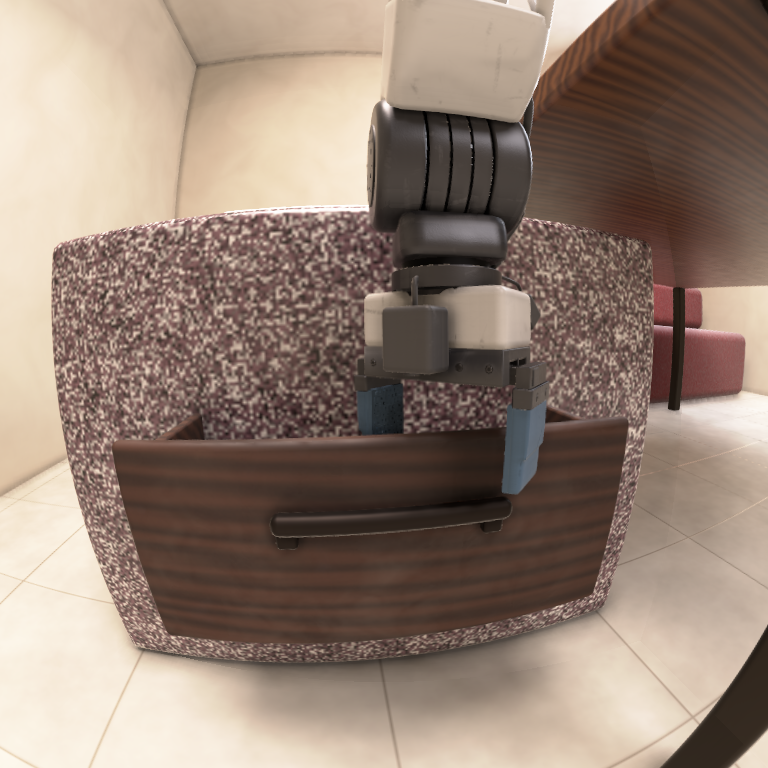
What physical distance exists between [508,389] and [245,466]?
27.0cm

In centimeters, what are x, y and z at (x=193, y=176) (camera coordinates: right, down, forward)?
(-131.5, -143.2, 212.0)

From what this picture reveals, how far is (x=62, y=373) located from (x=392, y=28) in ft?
1.44

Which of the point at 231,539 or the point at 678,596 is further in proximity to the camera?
the point at 678,596

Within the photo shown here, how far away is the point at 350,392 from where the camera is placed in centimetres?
36.0

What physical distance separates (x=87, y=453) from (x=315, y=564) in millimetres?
302

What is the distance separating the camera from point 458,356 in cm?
20.5

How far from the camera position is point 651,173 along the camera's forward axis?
0.44 metres

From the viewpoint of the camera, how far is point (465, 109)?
17.1 centimetres

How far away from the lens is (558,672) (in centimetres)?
36.4

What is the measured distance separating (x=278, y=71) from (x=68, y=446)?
297.0cm

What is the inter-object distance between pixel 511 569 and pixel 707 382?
8.750 feet

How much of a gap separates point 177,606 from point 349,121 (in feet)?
9.21

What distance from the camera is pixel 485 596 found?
0.886ft

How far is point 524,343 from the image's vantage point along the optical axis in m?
0.22

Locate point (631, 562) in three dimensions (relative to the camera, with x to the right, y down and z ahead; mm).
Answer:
(482, 348, 573)

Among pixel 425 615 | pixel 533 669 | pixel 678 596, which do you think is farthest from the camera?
pixel 678 596

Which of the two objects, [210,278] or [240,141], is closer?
[210,278]

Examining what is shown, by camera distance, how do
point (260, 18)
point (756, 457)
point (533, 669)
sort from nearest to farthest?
point (533, 669), point (756, 457), point (260, 18)

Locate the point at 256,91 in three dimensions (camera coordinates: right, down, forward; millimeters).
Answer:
(-923, -2118, 2067)

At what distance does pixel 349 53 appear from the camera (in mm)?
2095

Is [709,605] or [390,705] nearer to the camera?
[390,705]

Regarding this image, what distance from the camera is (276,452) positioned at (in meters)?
0.23
